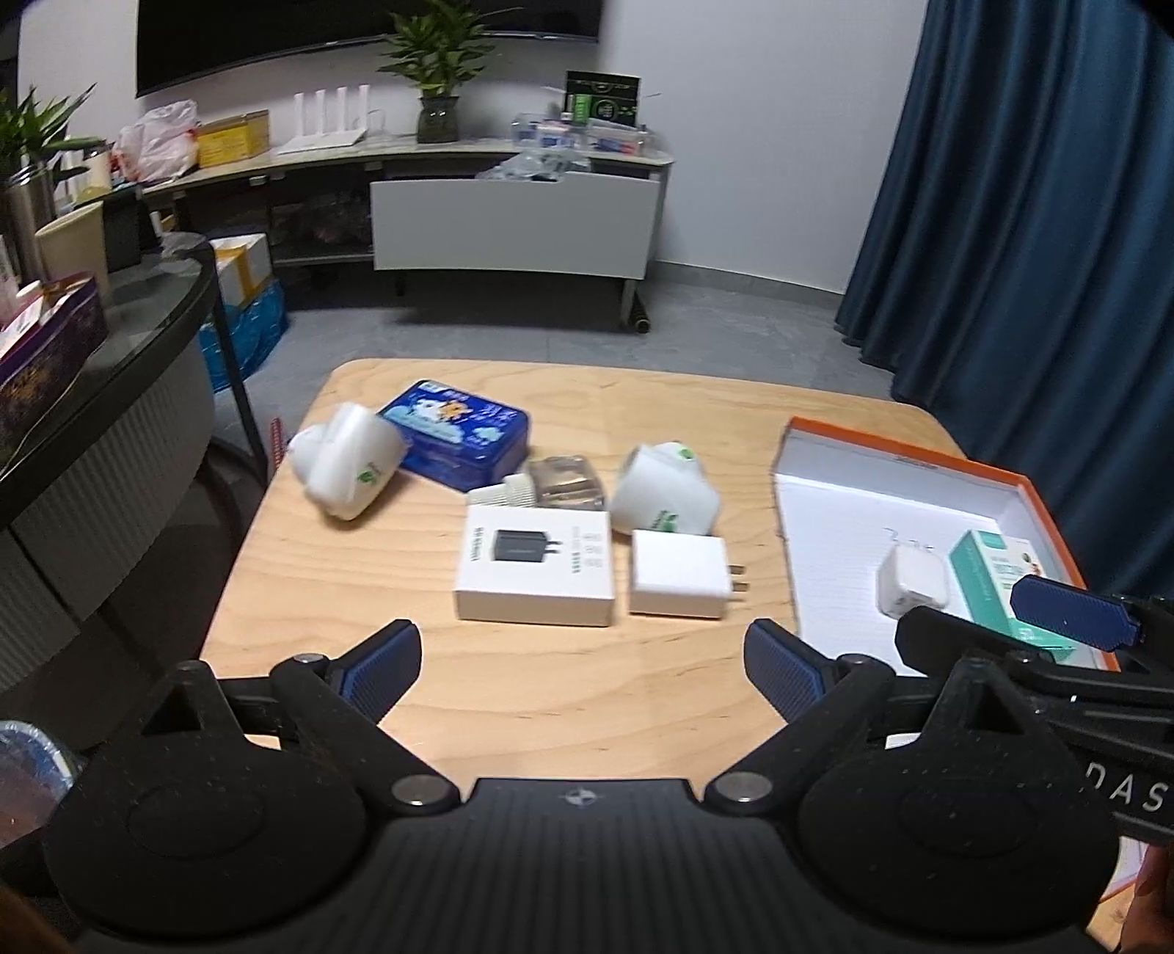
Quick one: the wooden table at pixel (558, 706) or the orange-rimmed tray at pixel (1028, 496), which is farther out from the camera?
the orange-rimmed tray

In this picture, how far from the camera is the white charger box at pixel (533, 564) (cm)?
about 26 cm

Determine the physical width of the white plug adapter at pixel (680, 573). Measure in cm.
about 5 cm

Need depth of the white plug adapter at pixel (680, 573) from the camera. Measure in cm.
about 27 cm

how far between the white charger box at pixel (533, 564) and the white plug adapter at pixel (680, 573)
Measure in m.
about 0.07 m

